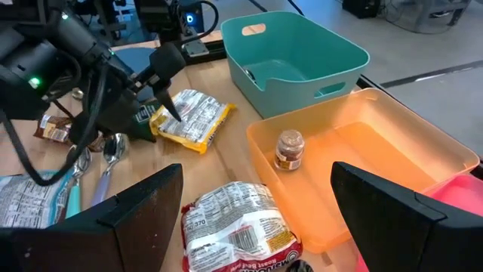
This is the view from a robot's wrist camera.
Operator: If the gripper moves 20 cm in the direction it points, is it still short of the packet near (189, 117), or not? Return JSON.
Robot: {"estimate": true}
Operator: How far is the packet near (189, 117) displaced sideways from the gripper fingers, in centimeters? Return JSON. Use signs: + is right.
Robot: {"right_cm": -9.8}
